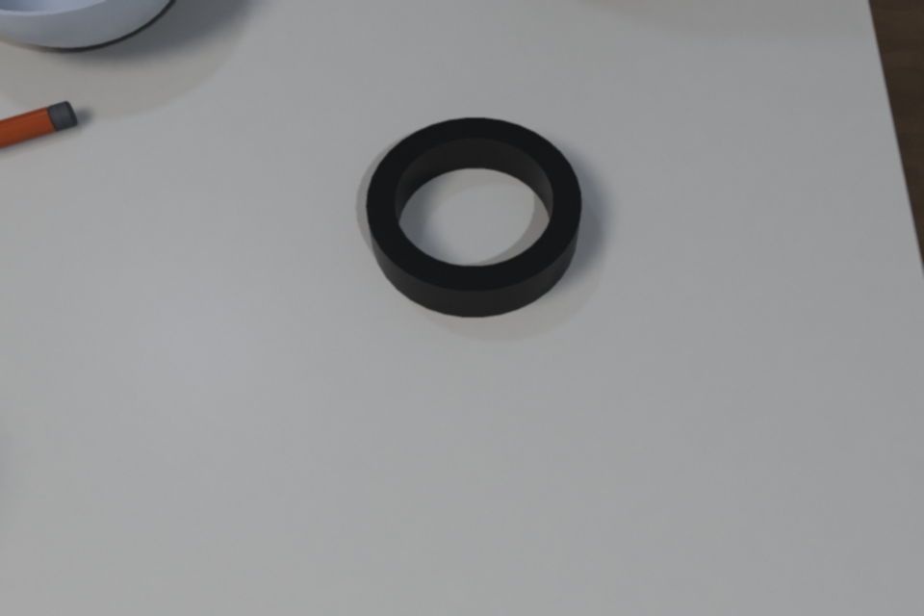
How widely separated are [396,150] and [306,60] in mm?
106

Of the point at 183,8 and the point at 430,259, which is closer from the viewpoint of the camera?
the point at 430,259

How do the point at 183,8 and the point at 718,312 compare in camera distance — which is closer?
the point at 718,312

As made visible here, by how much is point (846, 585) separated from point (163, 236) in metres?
0.352

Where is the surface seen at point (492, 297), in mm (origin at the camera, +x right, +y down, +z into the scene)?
(14, -5, 437)

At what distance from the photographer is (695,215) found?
478 mm

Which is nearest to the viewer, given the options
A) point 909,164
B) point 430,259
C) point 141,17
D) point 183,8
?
point 430,259

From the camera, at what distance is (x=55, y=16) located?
484 millimetres

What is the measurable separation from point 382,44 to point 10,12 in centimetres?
19.3

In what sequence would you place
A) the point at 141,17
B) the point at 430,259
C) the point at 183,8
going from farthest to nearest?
1. the point at 183,8
2. the point at 141,17
3. the point at 430,259

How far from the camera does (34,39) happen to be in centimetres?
50.6

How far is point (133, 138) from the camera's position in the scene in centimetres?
51.2

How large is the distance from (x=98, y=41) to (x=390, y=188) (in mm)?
195

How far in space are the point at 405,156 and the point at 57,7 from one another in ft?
0.817

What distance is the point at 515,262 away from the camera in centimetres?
43.8

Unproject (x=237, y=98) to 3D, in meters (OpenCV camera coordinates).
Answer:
(-0.124, -0.115, 0.525)

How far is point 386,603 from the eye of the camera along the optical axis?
1.263 feet

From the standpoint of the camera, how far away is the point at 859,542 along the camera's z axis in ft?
1.290

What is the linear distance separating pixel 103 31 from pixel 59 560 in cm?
27.6

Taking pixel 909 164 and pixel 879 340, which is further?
pixel 909 164

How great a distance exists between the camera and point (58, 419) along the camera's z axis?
430mm

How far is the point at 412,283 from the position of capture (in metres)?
0.441

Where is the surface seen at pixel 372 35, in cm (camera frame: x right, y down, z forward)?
(-5.1, -15.7, 54.7)
